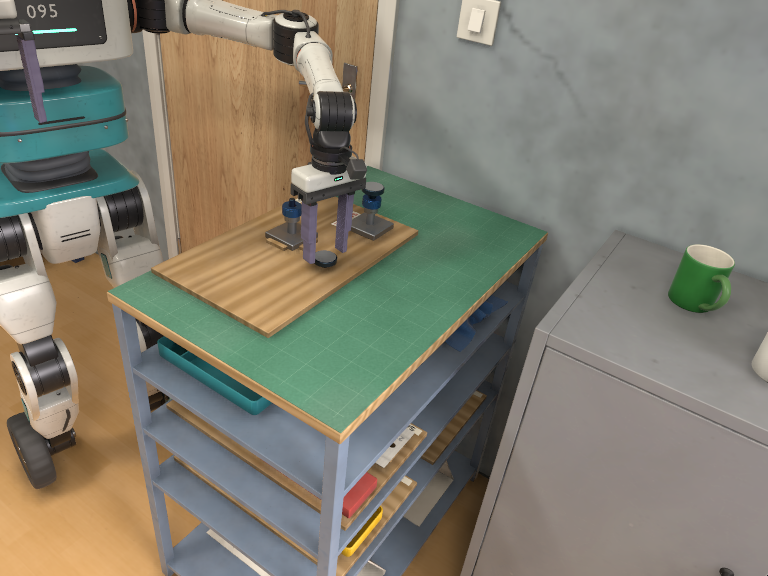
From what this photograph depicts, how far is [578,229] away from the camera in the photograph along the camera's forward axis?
1.353 meters

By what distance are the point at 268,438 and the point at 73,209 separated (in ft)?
2.283

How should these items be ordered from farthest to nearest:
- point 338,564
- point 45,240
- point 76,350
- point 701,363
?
1. point 76,350
2. point 45,240
3. point 338,564
4. point 701,363

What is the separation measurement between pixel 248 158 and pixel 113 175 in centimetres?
55.7

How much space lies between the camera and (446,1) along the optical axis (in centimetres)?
130.2

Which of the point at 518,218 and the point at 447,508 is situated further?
the point at 447,508

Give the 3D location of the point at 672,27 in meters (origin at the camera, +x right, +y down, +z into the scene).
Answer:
(0.515, -0.465, 1.090)

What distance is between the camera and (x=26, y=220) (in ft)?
4.257

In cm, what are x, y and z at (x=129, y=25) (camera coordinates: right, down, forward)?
(-48.2, -49.7, 115.6)

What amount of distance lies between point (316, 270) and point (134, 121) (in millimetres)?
1333

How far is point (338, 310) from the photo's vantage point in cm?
105.0

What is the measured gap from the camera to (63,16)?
105.2 centimetres

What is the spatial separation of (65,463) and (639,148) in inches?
66.91

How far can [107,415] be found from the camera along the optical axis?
74.84 inches

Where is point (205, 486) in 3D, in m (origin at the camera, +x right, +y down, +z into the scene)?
(-0.378, 0.421, 1.293)

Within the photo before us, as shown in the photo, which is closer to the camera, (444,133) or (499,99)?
(499,99)

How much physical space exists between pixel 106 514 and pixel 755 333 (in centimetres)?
157.8

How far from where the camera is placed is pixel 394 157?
155.0 centimetres

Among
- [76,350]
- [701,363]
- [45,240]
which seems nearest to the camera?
[701,363]

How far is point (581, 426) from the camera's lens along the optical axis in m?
1.013

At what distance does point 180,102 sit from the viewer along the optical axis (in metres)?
1.925

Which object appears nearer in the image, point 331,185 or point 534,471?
point 331,185

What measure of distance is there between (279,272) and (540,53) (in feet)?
2.260
